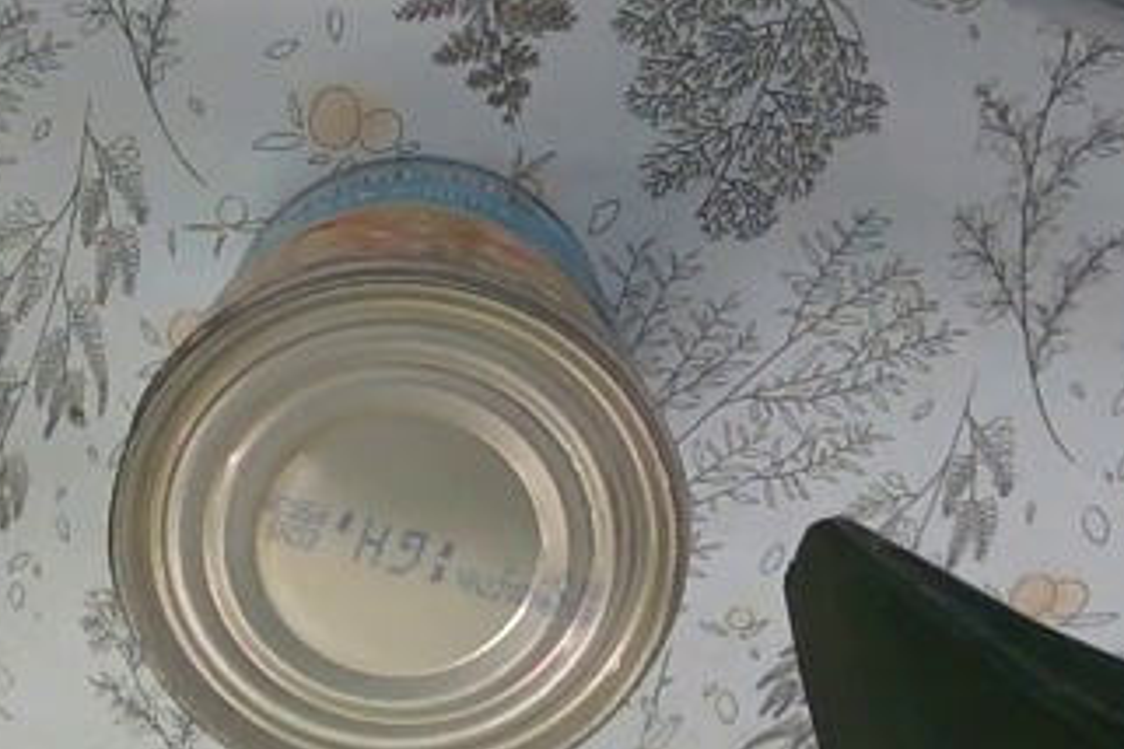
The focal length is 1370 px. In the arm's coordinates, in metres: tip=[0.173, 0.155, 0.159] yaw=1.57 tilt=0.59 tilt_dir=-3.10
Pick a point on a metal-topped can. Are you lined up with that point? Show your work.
Metal-topped can: pixel (404, 502)
Spot straight below the gripper: (381, 422)
Gap right in the image ≈ 0.003 m
Gap up in the image ≈ -0.012 m
Image right, in the arm's axes = (cos(yaw), sin(yaw)) = (cos(1.57), sin(1.57)) = (0.001, 1.000)
Image up, in the arm's axes = (-sin(yaw), cos(yaw)) = (-1.000, 0.001)
Move = gap right × image right + gap up × image up = 0.003 × (0.001, 1.000) + (-0.012) × (-1.000, 0.001) = (0.012, 0.003) m
New position = tip + move = (0.173, 0.155) + (0.012, 0.003) = (0.185, 0.158) m
Length of the move = √(0.012² + 0.003²) = 0.012 m
Lined up (within 0.02 m)? 0.012 < 0.02, so yes
